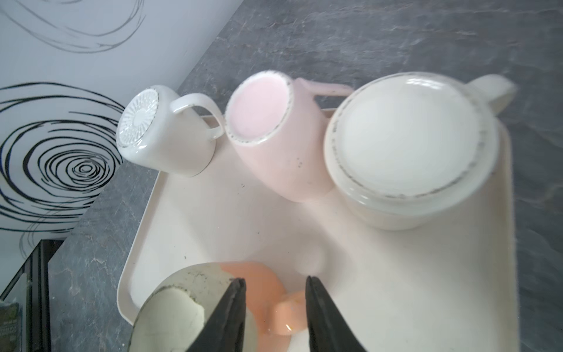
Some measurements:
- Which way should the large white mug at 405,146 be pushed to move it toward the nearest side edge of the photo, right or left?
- Right
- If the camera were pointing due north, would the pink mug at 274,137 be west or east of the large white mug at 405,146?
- West
